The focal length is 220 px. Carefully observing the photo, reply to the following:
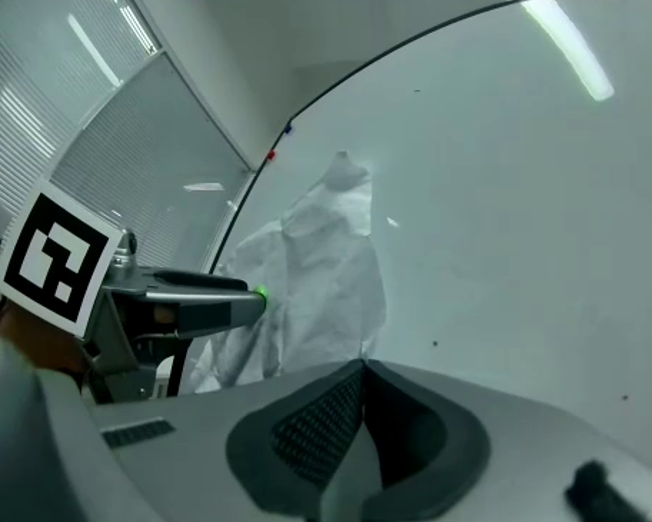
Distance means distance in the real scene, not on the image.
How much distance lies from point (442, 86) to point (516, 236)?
0.188 metres

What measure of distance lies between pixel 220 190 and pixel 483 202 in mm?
2097

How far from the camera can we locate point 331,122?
0.321 metres

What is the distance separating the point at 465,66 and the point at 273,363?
33.8cm

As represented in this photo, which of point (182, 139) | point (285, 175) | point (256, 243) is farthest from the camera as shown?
point (182, 139)

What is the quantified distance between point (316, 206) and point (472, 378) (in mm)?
183

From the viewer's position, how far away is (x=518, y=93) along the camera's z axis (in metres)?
0.095

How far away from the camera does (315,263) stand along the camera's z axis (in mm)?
168

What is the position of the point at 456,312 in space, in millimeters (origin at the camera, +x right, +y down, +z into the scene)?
(60, 24, 87)

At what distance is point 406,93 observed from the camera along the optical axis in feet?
0.654

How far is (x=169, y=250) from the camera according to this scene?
153.4 centimetres

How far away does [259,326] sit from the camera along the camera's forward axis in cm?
19.1

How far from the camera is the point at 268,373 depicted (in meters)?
0.162

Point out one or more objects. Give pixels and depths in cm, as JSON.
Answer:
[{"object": "sheet", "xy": [326, 263], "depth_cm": 15.9}]

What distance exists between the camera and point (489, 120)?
0.355ft

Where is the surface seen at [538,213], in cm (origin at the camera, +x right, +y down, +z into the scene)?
(9.9, -2.2, 7.1)

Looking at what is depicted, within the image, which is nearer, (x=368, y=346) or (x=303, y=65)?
(x=368, y=346)

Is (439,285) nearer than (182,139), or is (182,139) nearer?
(439,285)
